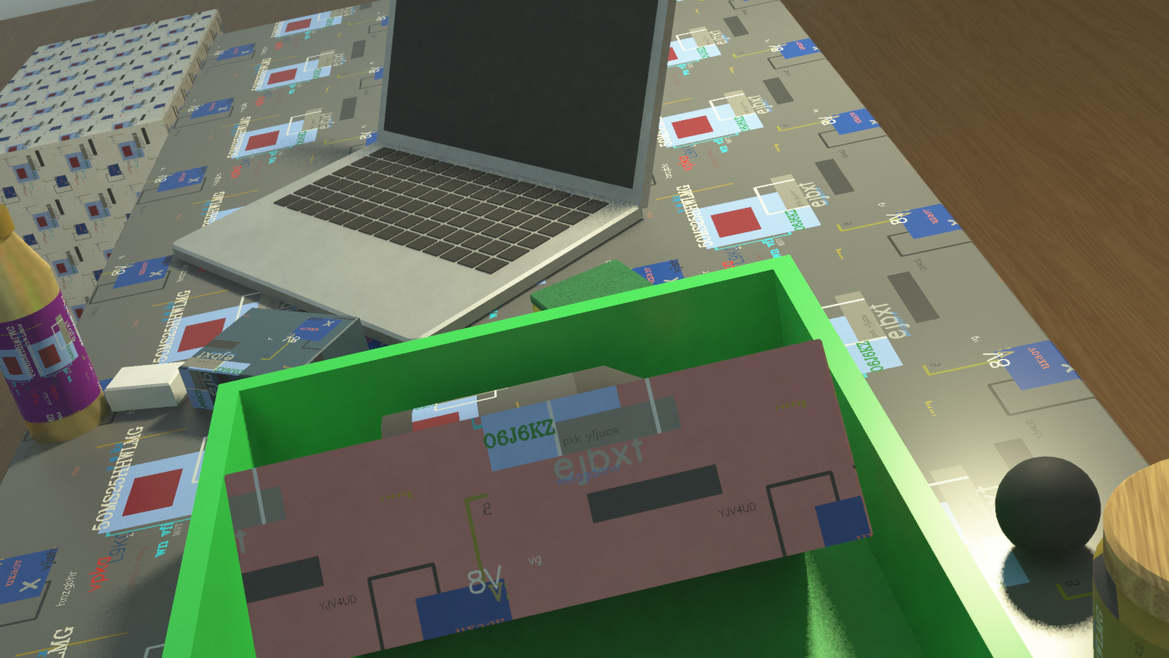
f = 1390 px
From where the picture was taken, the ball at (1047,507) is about 57.2 centimetres away.
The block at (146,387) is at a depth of 85.1 centimetres.
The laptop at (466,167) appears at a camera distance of 107.6 centimetres.
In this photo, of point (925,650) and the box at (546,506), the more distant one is point (925,650).
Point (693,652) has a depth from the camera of 58.2 centimetres.
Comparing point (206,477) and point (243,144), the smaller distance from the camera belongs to point (206,477).
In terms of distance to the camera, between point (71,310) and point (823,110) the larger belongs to point (71,310).
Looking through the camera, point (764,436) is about 46.5 centimetres away.
